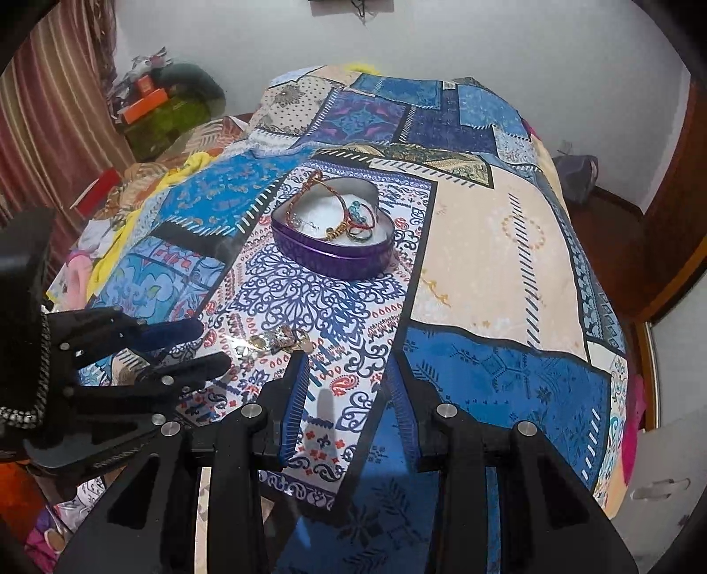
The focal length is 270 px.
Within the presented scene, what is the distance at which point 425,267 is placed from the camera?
0.22m

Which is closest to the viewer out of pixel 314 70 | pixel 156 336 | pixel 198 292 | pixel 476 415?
pixel 476 415

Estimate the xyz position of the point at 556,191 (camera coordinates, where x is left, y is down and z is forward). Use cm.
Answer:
(-46.6, -22.1, 43.4)

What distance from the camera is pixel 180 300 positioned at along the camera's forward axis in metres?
0.22

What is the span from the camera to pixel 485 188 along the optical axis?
29.1cm

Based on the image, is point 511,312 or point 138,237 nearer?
point 511,312

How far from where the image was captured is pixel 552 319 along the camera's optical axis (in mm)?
178

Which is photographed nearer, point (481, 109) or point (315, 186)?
point (315, 186)

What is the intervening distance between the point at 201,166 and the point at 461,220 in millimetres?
642

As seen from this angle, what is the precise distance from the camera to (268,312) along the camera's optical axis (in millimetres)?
196

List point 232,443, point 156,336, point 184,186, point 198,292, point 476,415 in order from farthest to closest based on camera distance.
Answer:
1. point 184,186
2. point 198,292
3. point 156,336
4. point 476,415
5. point 232,443

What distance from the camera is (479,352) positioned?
0.16 m

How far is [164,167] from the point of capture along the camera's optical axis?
0.81 metres

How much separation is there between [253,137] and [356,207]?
0.43 metres

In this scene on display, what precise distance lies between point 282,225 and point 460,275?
0.15 meters

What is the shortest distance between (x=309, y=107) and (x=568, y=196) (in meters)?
1.22

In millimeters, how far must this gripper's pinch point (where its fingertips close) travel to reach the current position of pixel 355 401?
29

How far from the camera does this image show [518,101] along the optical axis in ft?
3.08

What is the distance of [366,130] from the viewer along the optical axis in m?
0.49

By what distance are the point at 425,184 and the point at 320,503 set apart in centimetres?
30.7

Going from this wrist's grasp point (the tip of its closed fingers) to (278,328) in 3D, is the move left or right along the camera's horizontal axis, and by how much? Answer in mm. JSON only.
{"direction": "left", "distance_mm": 48}

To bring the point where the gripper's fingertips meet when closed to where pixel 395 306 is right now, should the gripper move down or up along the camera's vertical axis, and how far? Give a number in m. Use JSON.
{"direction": "up", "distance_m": 0.026}

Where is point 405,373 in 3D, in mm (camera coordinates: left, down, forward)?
(-23, 31, 99)

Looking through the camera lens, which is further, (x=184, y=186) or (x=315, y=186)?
(x=184, y=186)

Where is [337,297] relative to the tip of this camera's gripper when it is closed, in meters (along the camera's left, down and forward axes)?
(0.006, -0.033, 0.069)

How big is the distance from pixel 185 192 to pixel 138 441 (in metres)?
0.35

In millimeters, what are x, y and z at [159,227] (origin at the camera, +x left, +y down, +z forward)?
(226, -79, 272)
